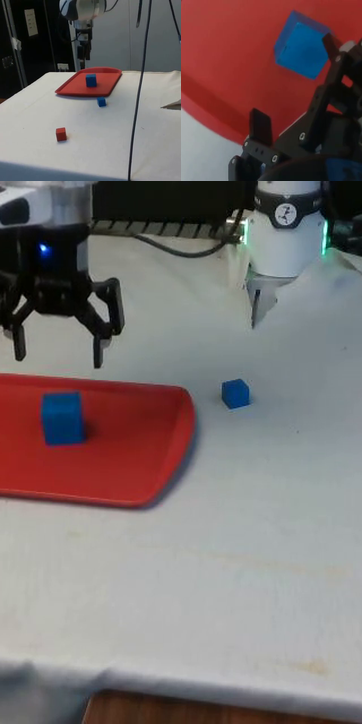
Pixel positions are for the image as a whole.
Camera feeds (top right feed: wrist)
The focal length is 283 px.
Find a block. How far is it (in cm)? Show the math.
Location: (301, 44)
Endpoints: (291, 70), (316, 21)
Apparent size = √((316 − 291)² + (70 − 21)²) = 55 px
True size ≈ 5.7 cm
Depth = focal length × true size ÷ apparent size = 283 × 5.7 ÷ 55 = 29.3 cm
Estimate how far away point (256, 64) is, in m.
0.36
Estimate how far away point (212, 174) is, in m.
0.48
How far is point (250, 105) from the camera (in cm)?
39.4
